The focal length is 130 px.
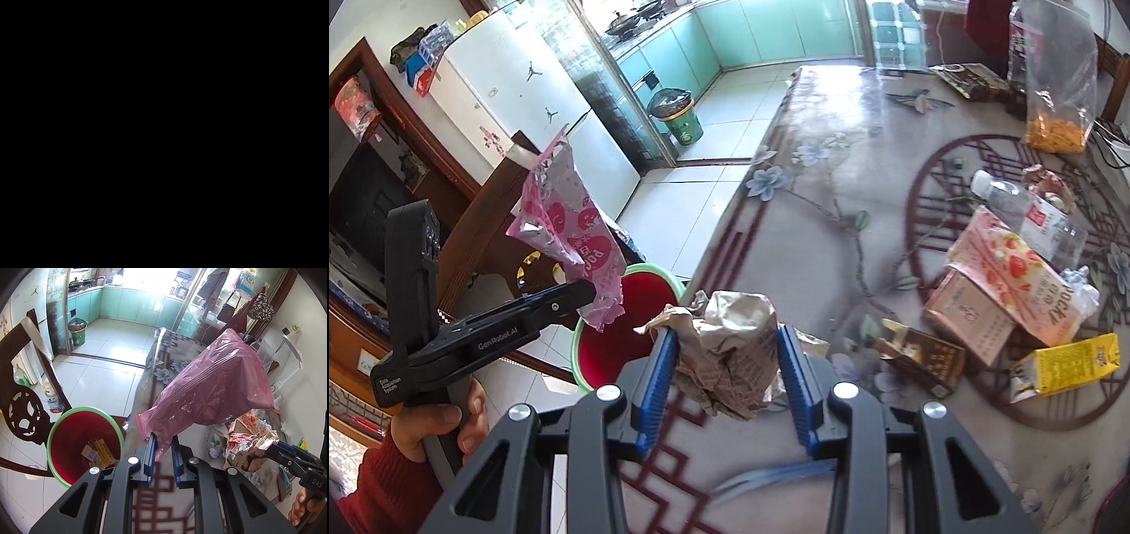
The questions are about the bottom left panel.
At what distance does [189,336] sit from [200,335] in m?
0.11

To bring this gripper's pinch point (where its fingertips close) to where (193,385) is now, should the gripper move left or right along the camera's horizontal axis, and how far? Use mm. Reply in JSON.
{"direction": "right", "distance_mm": 21}

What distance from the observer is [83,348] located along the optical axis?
1.34 metres

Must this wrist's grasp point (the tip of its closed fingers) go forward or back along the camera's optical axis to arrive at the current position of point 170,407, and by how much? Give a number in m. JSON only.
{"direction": "back", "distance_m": 0.031}

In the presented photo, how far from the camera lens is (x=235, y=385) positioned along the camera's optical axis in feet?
0.23

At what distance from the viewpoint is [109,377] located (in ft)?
4.01

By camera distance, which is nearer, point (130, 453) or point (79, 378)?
point (130, 453)

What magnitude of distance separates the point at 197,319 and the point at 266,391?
1.18 meters

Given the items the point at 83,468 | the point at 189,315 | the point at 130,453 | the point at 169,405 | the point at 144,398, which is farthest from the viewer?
the point at 189,315

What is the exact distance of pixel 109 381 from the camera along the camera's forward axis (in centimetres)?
119.5

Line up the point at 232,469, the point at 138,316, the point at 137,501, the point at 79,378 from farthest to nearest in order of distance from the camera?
1. the point at 138,316
2. the point at 79,378
3. the point at 137,501
4. the point at 232,469

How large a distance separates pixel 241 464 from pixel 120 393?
3.838ft

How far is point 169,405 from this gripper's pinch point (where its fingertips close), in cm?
4.7

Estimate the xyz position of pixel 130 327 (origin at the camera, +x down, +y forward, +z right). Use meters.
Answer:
(-1.489, 1.974, -0.618)

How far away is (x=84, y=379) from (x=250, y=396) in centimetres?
140.2

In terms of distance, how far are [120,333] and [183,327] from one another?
4.152ft

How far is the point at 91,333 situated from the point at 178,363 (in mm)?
1971

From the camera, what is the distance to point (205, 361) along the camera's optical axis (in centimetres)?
8.3

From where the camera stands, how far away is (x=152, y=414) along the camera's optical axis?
11.5 centimetres

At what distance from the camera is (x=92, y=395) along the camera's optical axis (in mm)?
1059

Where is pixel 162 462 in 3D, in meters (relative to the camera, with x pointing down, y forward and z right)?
(0.118, 0.246, -0.001)

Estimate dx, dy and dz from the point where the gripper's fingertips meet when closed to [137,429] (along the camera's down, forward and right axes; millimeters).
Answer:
(19, 141, -58)

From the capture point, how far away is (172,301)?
1675 millimetres

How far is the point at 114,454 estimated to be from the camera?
0.46 metres

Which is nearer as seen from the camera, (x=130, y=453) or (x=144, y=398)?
(x=130, y=453)

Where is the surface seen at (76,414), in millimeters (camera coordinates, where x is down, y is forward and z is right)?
(28, 316, -268)

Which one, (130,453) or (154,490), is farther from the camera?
(130,453)
